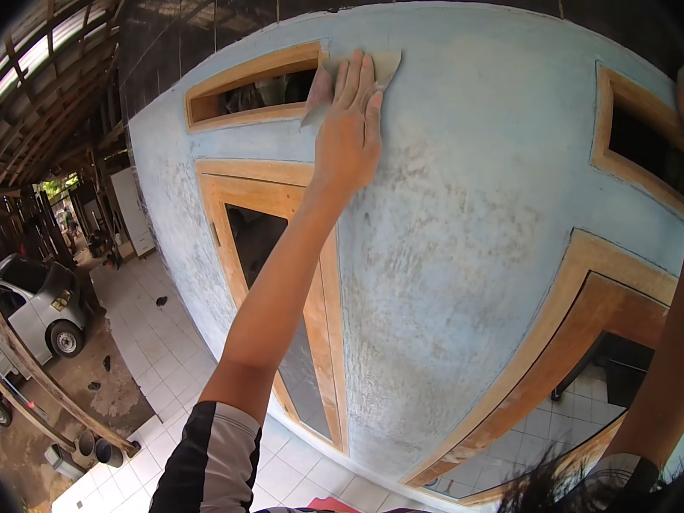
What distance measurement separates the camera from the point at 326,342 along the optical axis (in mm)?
643

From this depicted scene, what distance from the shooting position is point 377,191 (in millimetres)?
351

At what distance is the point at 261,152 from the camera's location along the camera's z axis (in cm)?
44.4

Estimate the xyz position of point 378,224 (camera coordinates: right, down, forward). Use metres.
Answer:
(0.053, -0.046, 0.376)

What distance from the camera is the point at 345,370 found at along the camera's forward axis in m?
0.659

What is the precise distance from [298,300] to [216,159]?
1.439 feet

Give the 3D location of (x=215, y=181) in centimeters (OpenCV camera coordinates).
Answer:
(-31.3, -18.8, 58.0)

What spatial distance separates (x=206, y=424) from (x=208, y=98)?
27.84 inches

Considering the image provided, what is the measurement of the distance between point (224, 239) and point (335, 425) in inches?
35.63

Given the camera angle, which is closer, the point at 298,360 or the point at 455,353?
the point at 455,353

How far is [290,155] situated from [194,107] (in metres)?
0.393

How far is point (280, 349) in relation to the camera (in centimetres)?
32.0

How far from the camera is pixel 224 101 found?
611mm

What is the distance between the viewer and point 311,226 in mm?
290

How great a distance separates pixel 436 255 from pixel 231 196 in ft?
1.555

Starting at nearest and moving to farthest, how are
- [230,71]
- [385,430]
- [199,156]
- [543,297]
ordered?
[543,297]
[230,71]
[199,156]
[385,430]

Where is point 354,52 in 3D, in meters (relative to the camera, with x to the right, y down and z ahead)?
(0.016, -0.255, 0.255)

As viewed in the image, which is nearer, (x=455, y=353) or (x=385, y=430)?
(x=455, y=353)

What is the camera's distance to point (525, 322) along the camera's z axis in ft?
0.981

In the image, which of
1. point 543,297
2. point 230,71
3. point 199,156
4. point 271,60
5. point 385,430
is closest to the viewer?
point 543,297

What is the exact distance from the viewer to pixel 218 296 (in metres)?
0.999

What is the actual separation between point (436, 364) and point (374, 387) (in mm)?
239

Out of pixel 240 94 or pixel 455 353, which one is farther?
pixel 240 94
